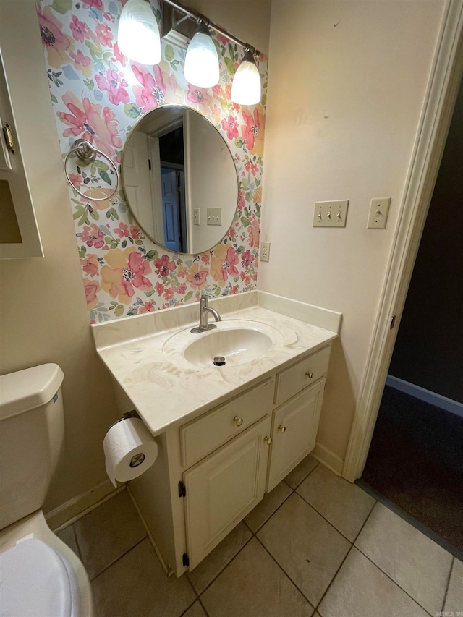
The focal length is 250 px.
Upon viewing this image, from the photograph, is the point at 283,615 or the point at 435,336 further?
the point at 435,336

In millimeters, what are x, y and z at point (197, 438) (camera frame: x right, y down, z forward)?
(-98, 370, 711)

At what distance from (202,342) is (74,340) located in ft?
1.60

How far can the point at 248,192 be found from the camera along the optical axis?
1271 millimetres

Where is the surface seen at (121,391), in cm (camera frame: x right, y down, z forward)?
(-37, 28, 85)

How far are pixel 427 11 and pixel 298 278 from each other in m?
0.93

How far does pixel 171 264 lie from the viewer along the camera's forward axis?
1084 mm

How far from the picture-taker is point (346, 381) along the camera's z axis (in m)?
1.17

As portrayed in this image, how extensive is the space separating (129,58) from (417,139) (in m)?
0.98

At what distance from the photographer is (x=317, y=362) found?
1098 mm

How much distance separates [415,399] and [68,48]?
2639 mm

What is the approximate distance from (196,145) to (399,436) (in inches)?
77.6

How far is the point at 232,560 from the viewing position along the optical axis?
3.15ft

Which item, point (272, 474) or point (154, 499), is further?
point (272, 474)

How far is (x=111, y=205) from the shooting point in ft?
2.92

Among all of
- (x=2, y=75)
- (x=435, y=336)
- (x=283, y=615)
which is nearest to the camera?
(x=2, y=75)

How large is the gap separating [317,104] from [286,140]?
0.18 metres

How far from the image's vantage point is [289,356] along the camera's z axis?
0.92 m

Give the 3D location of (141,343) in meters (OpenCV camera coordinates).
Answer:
(-0.37, 0.14, 1.02)

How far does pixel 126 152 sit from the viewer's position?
0.88 meters

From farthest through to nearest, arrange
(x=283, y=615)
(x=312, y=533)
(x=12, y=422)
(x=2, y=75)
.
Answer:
1. (x=312, y=533)
2. (x=283, y=615)
3. (x=12, y=422)
4. (x=2, y=75)

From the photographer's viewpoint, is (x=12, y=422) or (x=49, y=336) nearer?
(x=12, y=422)

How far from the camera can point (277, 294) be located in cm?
136
